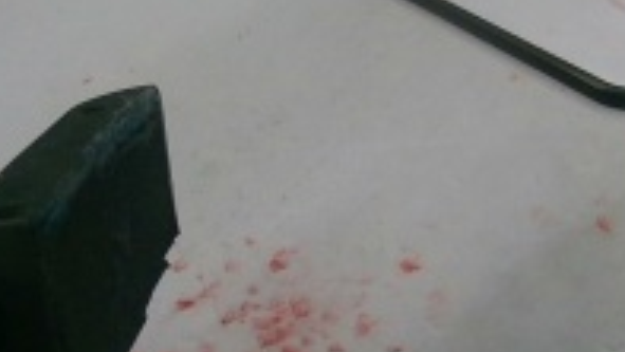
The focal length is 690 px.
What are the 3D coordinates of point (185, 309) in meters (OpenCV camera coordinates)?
(-0.030, 0.032, 0.170)

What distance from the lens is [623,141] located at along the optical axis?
16.6 cm

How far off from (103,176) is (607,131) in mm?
129

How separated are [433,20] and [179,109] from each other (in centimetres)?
8.3

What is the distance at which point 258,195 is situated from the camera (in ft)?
0.610

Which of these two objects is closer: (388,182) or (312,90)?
(388,182)

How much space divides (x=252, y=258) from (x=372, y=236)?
0.101 feet

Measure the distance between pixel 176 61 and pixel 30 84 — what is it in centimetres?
5.3

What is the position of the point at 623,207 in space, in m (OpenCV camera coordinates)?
(0.073, 0.007, 0.155)

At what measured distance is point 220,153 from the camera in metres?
0.199

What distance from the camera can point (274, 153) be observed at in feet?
0.634

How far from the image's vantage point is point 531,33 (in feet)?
0.628

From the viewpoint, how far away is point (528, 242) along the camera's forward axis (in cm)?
15.6

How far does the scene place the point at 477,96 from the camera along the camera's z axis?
0.187m

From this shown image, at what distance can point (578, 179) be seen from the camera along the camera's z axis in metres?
0.163

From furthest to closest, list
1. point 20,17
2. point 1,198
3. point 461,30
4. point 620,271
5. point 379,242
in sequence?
point 20,17 → point 461,30 → point 379,242 → point 620,271 → point 1,198

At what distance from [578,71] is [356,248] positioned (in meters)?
0.076

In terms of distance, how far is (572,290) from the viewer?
0.146 m

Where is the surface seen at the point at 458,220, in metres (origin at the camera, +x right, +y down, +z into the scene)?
(0.036, 0.011, 0.165)

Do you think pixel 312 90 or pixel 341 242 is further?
pixel 312 90

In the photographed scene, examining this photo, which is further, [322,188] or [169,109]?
[169,109]

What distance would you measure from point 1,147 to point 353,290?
0.427ft

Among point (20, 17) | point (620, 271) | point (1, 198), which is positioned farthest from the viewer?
point (20, 17)
